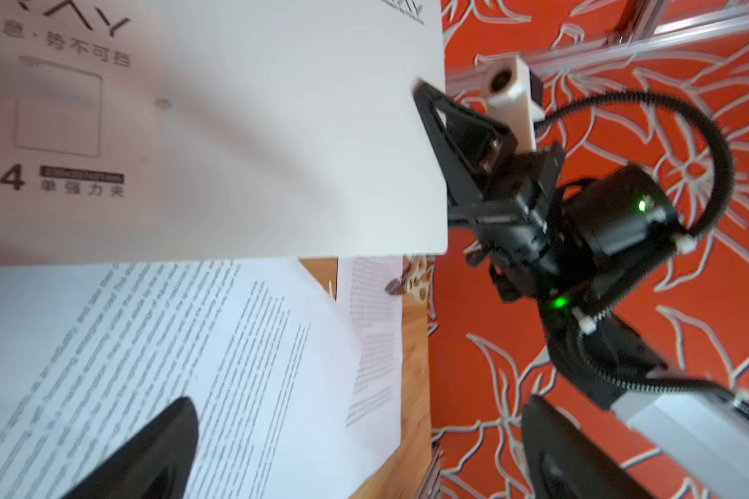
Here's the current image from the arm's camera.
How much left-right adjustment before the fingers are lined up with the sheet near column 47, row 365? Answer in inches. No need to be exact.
left by 5
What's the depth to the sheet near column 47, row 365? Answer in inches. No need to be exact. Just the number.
5
